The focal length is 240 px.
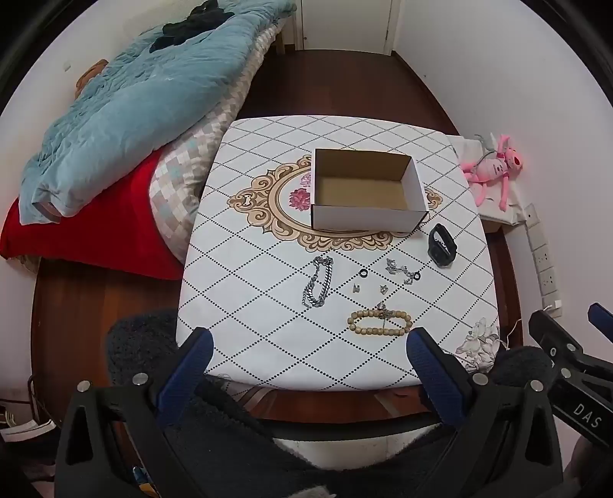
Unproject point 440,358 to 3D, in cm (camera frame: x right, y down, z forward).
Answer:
(5.3, 3.9, 7.7)

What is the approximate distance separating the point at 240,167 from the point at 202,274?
0.225m

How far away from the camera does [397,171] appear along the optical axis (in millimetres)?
389

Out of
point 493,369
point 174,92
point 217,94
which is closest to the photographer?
point 493,369

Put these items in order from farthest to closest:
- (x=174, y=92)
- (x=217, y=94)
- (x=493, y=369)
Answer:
(x=217, y=94) > (x=174, y=92) > (x=493, y=369)

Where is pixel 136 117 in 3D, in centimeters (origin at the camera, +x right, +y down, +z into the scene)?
(-35.3, -29.5, 31.9)

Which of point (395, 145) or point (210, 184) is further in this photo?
point (395, 145)

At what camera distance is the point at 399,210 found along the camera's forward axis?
31.3 centimetres

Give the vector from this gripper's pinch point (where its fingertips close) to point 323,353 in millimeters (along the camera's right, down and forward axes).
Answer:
(22, 97, 183)

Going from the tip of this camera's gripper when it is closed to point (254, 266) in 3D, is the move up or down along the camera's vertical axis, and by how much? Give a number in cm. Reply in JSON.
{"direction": "up", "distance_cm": 2.6}

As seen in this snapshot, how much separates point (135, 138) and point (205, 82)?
9.20 inches

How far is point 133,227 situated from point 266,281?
0.346 m

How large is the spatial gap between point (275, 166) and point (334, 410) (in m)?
0.710

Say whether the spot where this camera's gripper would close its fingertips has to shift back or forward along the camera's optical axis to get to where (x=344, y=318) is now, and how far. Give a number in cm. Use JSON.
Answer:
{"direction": "forward", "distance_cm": 20.0}

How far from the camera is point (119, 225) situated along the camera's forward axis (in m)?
0.412

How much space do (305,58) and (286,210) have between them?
6.428 feet

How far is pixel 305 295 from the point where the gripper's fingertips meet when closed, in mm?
214

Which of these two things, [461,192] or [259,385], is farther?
[461,192]

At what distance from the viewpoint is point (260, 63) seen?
2.410 ft

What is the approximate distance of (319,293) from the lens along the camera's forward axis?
0.345 meters

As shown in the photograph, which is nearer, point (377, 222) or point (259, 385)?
point (259, 385)

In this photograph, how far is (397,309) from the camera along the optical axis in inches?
13.09

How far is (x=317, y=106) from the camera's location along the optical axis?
3.802 feet

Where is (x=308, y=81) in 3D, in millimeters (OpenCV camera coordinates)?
(4, -1236, 1283)

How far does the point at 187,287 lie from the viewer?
0.348 m

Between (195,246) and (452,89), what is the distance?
1515 millimetres

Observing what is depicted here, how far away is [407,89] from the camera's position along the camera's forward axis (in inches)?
50.14
